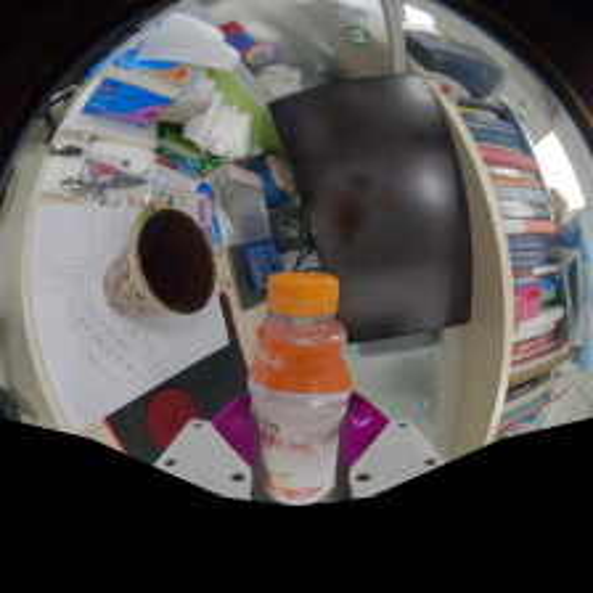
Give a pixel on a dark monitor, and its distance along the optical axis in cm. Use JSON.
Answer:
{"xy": [371, 199], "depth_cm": 38.6}

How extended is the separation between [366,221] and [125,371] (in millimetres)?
443

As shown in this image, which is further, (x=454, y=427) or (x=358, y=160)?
(x=454, y=427)

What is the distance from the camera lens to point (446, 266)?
40.1cm

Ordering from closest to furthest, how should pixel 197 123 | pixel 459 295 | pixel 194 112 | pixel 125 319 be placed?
pixel 125 319 → pixel 194 112 → pixel 197 123 → pixel 459 295

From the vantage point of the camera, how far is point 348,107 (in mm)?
304

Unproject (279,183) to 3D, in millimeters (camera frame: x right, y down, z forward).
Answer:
(-42, -251, 479)

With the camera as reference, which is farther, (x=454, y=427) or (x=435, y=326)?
(x=454, y=427)

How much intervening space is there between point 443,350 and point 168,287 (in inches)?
25.49

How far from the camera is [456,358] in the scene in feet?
1.70

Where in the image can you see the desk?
(30, 305)

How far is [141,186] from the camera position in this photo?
231mm

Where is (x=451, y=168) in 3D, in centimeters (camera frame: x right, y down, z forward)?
(28.7, -23.7, 30.7)

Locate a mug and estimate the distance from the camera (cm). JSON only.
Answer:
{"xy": [165, 266], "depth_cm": 22.5}

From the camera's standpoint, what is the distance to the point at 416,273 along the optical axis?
42.7cm

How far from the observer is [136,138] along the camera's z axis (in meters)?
0.19

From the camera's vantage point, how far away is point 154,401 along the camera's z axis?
212 mm

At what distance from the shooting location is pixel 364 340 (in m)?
0.53

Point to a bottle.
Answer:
(300, 393)

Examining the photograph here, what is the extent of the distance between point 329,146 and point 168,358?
42.5 centimetres

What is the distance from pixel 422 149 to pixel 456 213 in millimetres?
138
